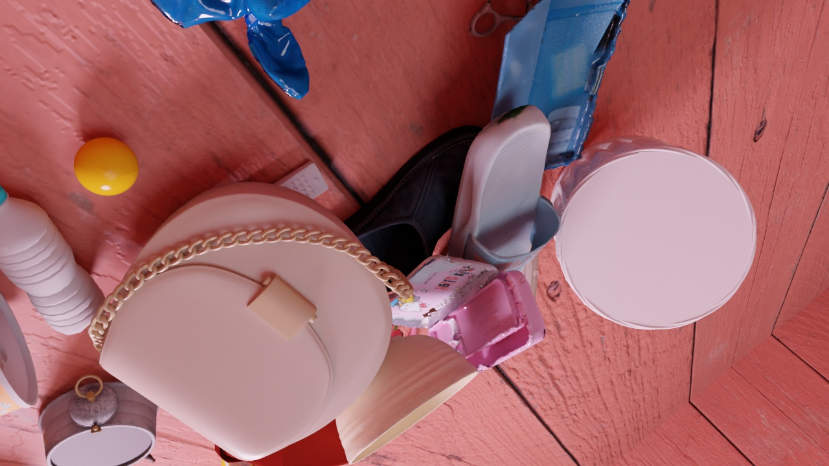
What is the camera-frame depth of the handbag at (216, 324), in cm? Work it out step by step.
Edges: (148, 240), (362, 394)
Real span across the view ≈ 22.2 cm
Span in the image = √((362 − 148)² + (394 − 240)²) = 264 px
Focal length ≈ 590 px
Depth = focal length × real span ÷ span in the image = 590 × 22.2 ÷ 264 = 49.6 cm
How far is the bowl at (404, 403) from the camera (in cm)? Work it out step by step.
Edges: (342, 447), (464, 356)
Real span across the view ≈ 14.8 cm
Span in the image = √((464 − 342)² + (447 − 356)²) = 152 px
Depth = focal length × real span ÷ span in the image = 590 × 14.8 ÷ 152 = 57.4 cm
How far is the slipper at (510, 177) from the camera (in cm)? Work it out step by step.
Edges: (529, 105), (498, 269)
Real span across the view ≈ 16.2 cm
Span in the image = √((529 − 498)² + (269 − 105)²) = 167 px
Depth = focal length × real span ÷ span in the image = 590 × 16.2 ÷ 167 = 57.2 cm
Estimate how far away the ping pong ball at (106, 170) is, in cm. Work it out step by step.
Edges: (73, 166), (138, 166)
Real span across the view ≈ 4.5 cm
Span in the image = 138 − 73 = 65 px
Depth = focal length × real span ÷ span in the image = 590 × 4.5 ÷ 65 = 40.8 cm
